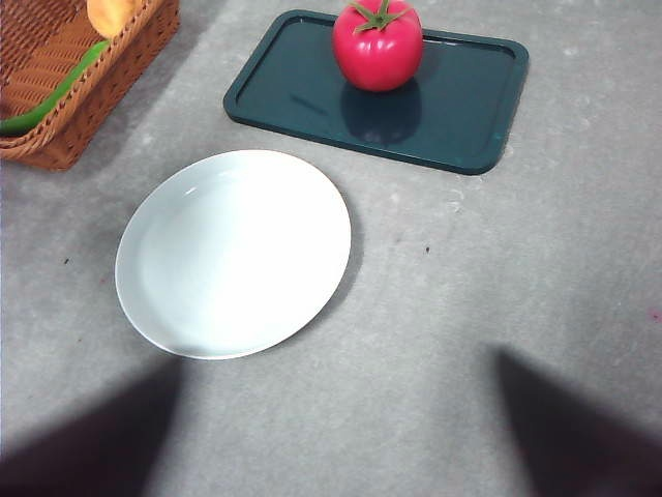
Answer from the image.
[request] Distance of the basket at pixel (x=93, y=93) relative to the plate at pixel (x=233, y=254)? Answer in a sentence.
[reply] The estimated distance from the basket to the plate is 21.7 cm.
[request] I'm curious how wide the plate is. Answer in a sentence.
[reply] The real-world width of the plate is close to 18.4 cm.
[request] hey which is further back, the basket or the plate
Answer in a sentence.
[reply] Given the basket and the plate, the farther one from the lens is the basket.
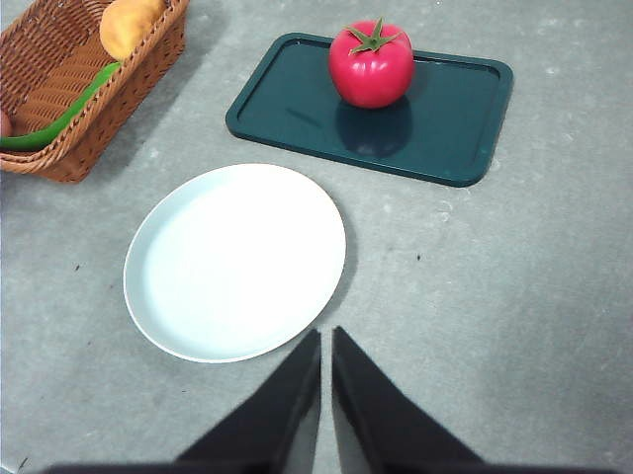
[request] Distance of the empty plate at pixel (x=235, y=259) relative to the tomato at pixel (x=371, y=64)? Answer in a sentence.
[reply] The estimated distance from the empty plate to the tomato is 21.0 cm.
[request] I'm curious how wide the tomato is. Answer in a sentence.
[reply] The real-world width of the tomato is close to 7.8 cm.
